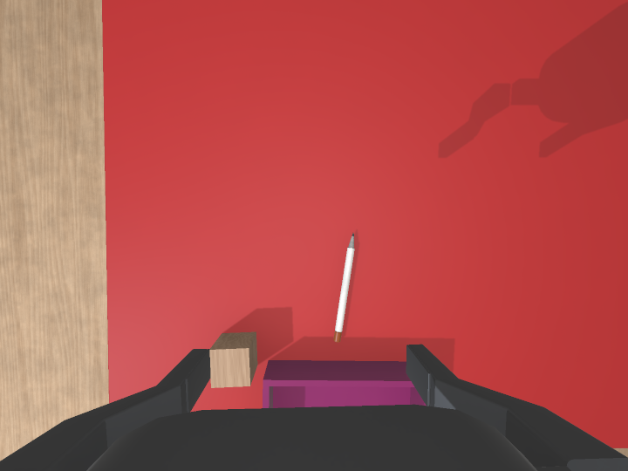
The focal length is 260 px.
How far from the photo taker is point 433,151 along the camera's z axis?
0.26 meters

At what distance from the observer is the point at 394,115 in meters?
0.26

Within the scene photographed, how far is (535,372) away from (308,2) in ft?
1.44

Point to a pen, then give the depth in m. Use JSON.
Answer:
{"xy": [344, 290], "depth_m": 0.258}

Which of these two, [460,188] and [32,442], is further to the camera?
[460,188]

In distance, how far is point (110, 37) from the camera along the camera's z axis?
0.813 feet

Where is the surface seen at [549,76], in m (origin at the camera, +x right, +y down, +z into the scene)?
(0.235, -0.159, 0.262)

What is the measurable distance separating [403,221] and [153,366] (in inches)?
11.42

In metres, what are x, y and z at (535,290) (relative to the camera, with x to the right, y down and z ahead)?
(0.229, 0.056, 0.271)

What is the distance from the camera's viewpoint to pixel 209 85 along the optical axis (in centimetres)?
25.2

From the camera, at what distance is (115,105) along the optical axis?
25.1 cm

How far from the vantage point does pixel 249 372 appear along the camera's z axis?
0.23 metres

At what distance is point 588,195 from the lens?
26.8cm

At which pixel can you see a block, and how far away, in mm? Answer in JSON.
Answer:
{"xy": [234, 359], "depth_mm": 231}

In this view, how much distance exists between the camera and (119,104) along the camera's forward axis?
0.25m

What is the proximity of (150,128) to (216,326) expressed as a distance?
0.669 feet

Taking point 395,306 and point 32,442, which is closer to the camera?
point 32,442

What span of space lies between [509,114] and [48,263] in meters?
1.26

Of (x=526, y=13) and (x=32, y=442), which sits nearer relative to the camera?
(x=32, y=442)
